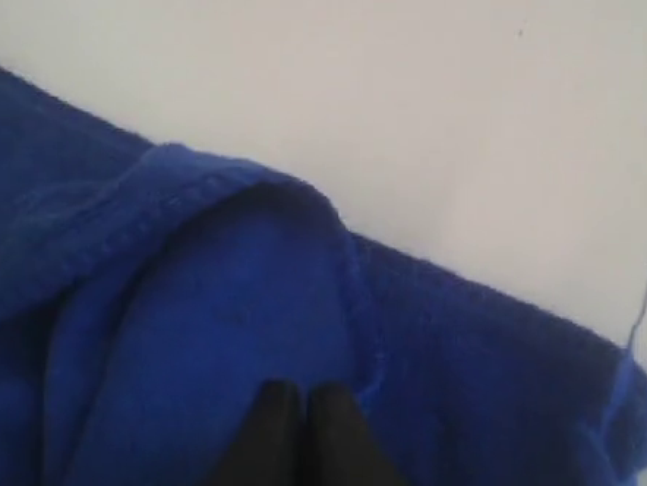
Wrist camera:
The distance from the camera to the spot at pixel [454, 303] comes out to 18 cm.
The spot at pixel [492, 391] and the spot at pixel [365, 100] sit about 9 cm from each other.
The camera is separated from the spot at pixel [624, 152] by 19 cm.
The scene depth at the spot at pixel [365, 100] is 21 cm.
The Euclidean distance from the spot at pixel [454, 303] to the spot at pixel [624, 152] measures 6 cm.
Of the two, the spot at pixel [578, 453] and the spot at pixel [390, 76], the farther is the spot at pixel [390, 76].
The scene depth at the spot at pixel [492, 391] is 17 cm.
The photo places the spot at pixel [100, 166] at a depth of 21 cm.
